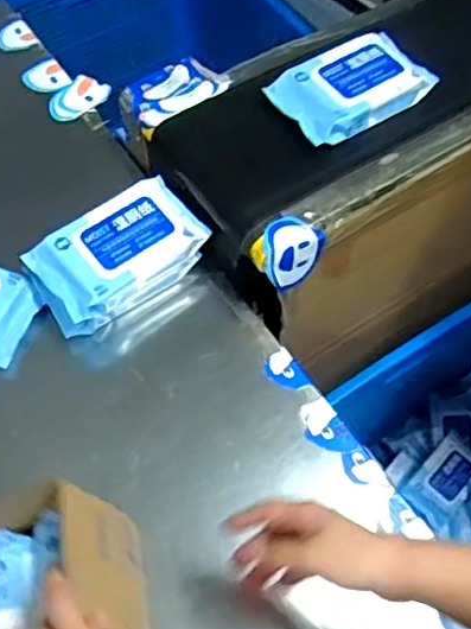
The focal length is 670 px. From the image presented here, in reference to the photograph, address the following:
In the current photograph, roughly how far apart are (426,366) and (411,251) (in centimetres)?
42.7

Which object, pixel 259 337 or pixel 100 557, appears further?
pixel 259 337

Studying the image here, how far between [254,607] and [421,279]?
632 mm

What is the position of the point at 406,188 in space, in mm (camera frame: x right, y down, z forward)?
(196, -145, 765)

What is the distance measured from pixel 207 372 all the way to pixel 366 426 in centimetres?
72.9

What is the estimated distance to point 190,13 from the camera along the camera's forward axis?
157.1cm

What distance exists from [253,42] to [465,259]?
77.3 centimetres

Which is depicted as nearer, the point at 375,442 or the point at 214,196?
the point at 214,196

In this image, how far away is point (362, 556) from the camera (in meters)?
0.447

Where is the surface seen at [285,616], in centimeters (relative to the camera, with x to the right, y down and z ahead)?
(4.7, 28.5, 62.7)

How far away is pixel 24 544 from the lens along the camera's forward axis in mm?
546

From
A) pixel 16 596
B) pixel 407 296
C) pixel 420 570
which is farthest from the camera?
pixel 407 296

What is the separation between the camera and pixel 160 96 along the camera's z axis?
0.795 meters

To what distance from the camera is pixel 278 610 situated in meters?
0.629

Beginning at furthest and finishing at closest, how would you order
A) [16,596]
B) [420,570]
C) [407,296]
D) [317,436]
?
[407,296] > [317,436] > [16,596] > [420,570]

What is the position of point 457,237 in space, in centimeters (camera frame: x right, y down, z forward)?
(35.2, -12.1, 106.1)

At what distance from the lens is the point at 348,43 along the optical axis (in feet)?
2.618

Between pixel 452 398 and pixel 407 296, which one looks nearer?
pixel 407 296

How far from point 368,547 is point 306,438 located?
0.856 ft

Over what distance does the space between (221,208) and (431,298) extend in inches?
22.15

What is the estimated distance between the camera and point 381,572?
0.443 m

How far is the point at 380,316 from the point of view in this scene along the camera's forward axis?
1.099 m

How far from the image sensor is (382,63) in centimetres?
78.0
